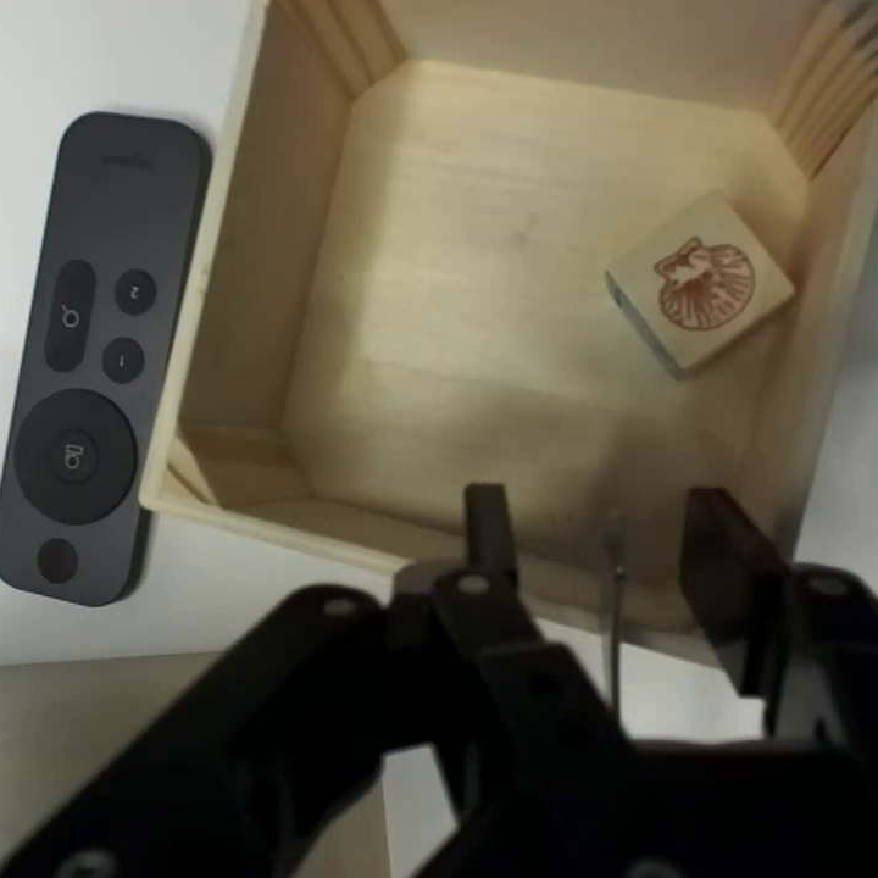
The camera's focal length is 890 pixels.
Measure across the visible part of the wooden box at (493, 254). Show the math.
True size ≈ 13.0 cm
Endpoints: (211, 184), (841, 342)
Size in the image = √((841 − 211)² + (342 − 184)²) = 650 px
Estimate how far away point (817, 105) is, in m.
0.193
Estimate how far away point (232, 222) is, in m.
0.195
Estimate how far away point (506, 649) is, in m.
0.104
